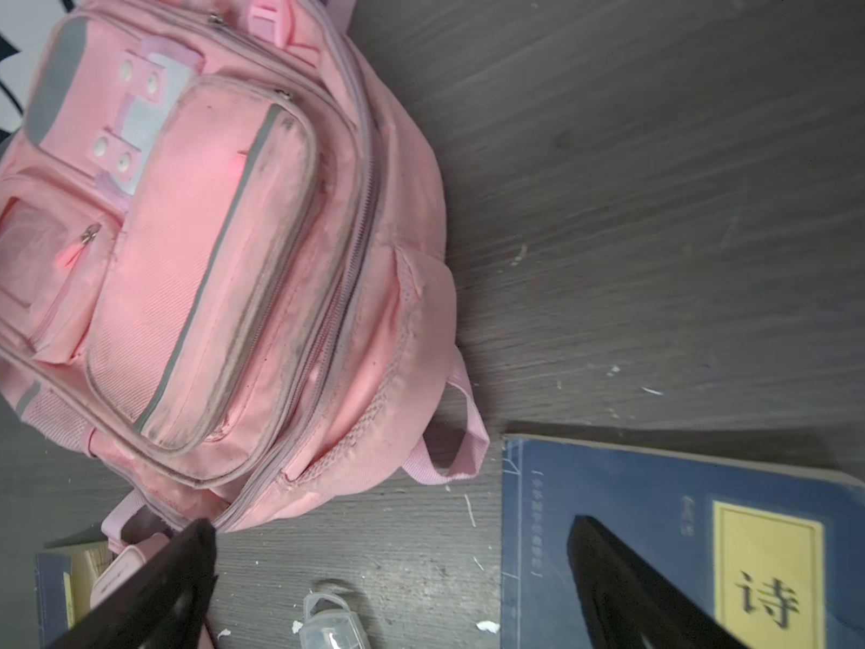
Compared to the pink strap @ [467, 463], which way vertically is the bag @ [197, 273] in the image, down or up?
up
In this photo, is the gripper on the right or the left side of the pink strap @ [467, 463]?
left
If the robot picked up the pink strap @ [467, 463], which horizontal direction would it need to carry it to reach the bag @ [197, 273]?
left
